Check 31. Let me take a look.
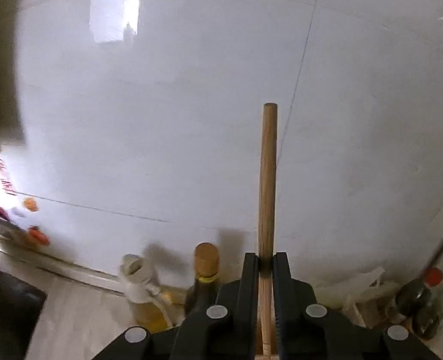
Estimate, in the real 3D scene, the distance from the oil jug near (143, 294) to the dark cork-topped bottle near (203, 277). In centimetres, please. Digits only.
10.0
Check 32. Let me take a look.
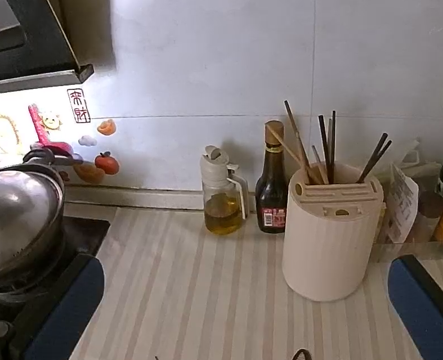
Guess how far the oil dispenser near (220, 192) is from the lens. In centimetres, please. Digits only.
61.0
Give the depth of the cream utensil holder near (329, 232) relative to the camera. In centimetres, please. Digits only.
43.5
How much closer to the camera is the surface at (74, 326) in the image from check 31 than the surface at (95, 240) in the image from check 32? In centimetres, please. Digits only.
27.9
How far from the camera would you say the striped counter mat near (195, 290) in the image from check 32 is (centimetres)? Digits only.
56.4
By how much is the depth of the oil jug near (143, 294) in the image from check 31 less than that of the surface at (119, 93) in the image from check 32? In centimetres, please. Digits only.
26.1
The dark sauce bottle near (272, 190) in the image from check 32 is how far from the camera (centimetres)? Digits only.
60.2
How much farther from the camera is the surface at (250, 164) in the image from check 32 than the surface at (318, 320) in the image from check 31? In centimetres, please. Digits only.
59.1
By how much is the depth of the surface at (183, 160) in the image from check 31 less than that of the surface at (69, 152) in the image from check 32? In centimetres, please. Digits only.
42.3
